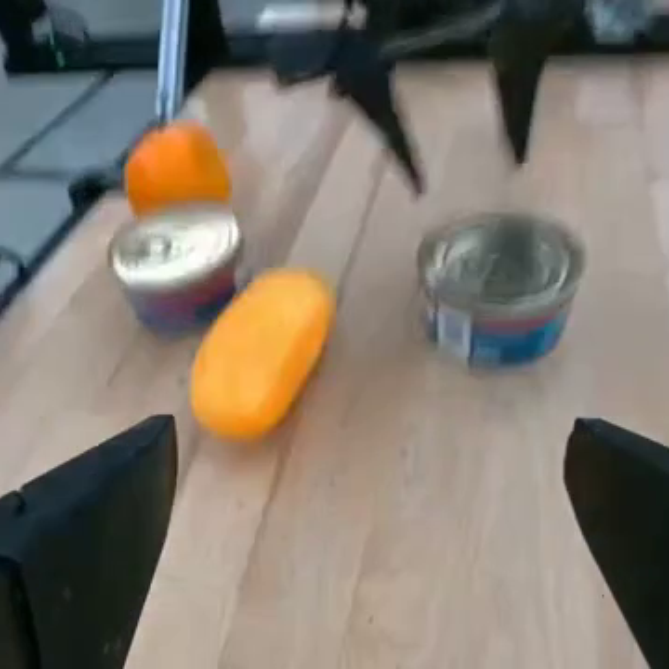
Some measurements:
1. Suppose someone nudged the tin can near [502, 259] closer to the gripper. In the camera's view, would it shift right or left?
Left.
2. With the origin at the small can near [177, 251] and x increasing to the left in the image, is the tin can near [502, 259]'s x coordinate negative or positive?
Negative.
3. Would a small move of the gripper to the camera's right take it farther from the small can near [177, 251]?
Yes.
